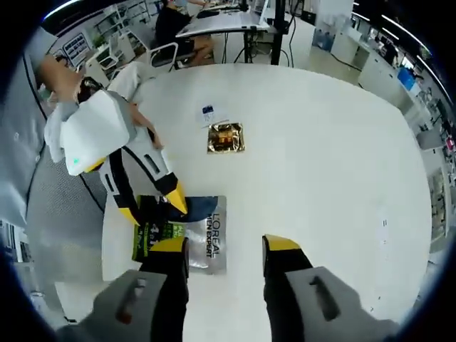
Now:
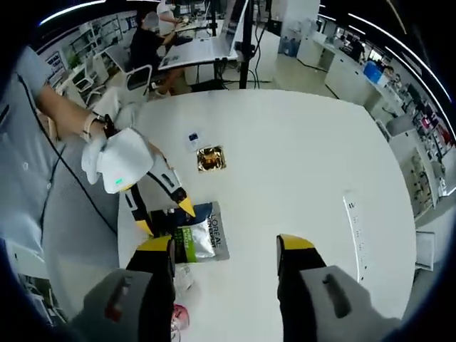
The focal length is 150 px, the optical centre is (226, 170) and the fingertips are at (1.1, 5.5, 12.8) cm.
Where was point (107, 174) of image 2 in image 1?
[67, 151]
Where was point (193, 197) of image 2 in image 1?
[194, 185]
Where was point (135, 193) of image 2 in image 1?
[117, 175]
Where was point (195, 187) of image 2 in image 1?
[199, 173]
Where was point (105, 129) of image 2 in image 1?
[79, 93]
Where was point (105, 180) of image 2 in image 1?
[66, 158]
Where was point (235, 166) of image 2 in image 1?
[254, 150]
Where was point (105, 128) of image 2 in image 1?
[79, 92]
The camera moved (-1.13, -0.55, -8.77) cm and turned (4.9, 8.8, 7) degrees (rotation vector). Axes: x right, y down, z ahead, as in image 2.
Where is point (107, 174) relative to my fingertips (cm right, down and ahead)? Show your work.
Match in image 1: (67, 151)
Lens distortion: too large to triangulate
Depth ≈ 13.3 cm
Right of the camera ≈ -13.7 cm
Down from the camera ≈ 0.5 cm
Offset = (right, down, depth) - fingertips = (-13.7, 0.5, 13.3) - (1.1, 5.5, 12.8) = (-14.8, -5.0, 0.5) cm
Would the fingertips close on that exact spot? no
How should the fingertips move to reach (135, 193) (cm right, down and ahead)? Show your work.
Match in image 1: (117, 175)
Lens distortion: too large to triangulate
Depth ≈ 22.6 cm
Right of the camera ≈ -15.8 cm
Down from the camera ≈ 4.0 cm
Offset = (right, down, depth) - fingertips = (-15.8, 4.0, 22.6) - (1.1, 5.5, 12.8) = (-16.9, -1.5, 9.8) cm
Would the fingertips close on that exact spot? no
